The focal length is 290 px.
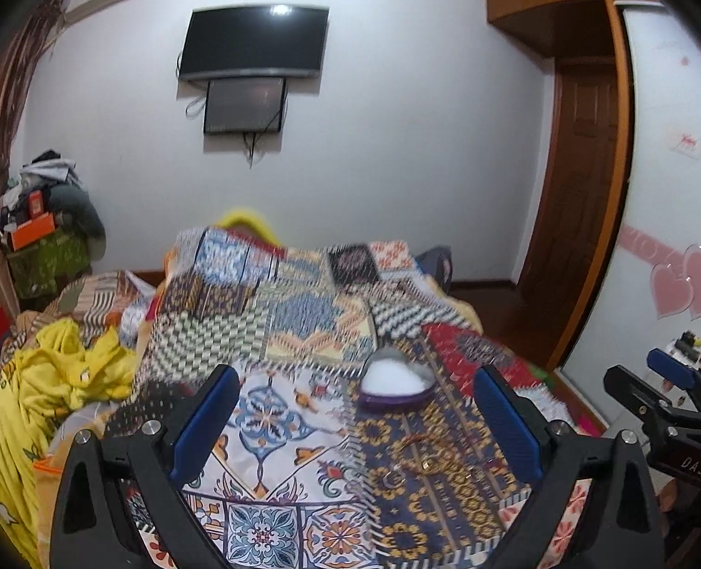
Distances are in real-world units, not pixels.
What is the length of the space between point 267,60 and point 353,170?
0.77 m

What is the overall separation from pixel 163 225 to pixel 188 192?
24.0cm

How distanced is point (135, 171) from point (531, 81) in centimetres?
267.7

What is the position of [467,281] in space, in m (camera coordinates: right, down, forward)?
(0.890, -0.023, 2.044)

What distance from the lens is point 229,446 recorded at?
0.22 metres

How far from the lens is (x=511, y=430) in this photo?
0.07 metres

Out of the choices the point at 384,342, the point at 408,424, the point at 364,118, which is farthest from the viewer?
the point at 364,118

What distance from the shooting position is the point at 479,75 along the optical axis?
1.32m

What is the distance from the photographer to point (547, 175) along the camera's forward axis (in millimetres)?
1660

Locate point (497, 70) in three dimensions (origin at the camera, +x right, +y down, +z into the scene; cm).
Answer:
(98.4, -145.8, 131.9)

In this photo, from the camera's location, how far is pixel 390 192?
1575 mm

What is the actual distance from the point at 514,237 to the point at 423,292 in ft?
5.46

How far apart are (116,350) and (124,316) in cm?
18.1

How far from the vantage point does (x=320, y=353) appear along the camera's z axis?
1.338 ft

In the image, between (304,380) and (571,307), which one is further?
(571,307)

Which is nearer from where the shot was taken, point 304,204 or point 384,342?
point 384,342

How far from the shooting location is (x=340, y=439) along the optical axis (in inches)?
11.12

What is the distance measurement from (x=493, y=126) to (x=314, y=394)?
1.95 meters

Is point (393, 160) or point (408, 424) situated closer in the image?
point (408, 424)

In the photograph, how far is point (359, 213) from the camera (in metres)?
1.59

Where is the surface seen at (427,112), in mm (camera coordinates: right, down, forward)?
(444, -1006, 1392)

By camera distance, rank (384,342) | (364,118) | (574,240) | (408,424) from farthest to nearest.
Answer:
1. (574,240)
2. (364,118)
3. (384,342)
4. (408,424)

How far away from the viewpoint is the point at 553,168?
5.192 feet
